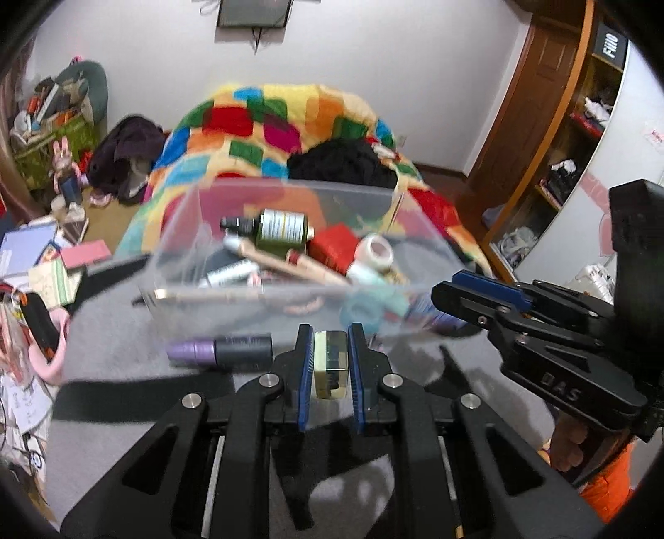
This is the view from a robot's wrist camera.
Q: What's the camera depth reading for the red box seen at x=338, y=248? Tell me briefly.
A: Around 27.1 centimeters.
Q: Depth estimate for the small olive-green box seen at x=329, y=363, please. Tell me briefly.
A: Around 10.8 centimeters.
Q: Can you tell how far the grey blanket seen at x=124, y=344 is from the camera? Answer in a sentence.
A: I'd say 15.6 centimeters.
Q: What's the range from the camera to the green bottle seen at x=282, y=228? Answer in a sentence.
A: The green bottle seen at x=282, y=228 sits about 25.2 centimeters away.
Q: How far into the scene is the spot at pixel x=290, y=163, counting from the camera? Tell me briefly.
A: 69.0 centimeters, roughly.
